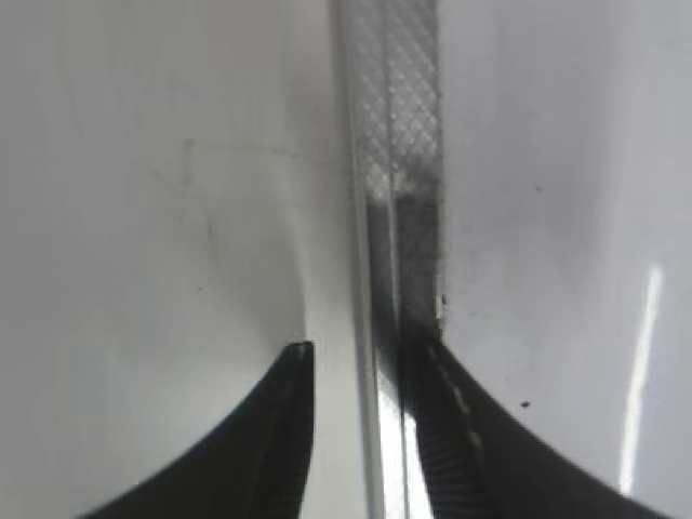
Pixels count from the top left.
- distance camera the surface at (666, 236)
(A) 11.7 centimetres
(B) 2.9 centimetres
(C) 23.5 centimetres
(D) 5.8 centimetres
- (A) 11.7 centimetres
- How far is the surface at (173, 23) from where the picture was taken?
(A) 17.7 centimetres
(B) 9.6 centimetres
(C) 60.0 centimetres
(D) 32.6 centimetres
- (B) 9.6 centimetres
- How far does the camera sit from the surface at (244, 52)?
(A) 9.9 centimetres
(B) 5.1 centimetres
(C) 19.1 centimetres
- (A) 9.9 centimetres
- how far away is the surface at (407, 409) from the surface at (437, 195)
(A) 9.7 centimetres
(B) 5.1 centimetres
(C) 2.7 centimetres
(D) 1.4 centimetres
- (B) 5.1 centimetres
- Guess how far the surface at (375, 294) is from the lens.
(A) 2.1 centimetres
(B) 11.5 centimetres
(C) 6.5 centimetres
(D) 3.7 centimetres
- (B) 11.5 centimetres
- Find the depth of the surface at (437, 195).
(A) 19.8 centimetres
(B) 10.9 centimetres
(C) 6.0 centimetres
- (B) 10.9 centimetres
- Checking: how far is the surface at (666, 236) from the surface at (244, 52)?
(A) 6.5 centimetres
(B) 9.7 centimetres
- (B) 9.7 centimetres
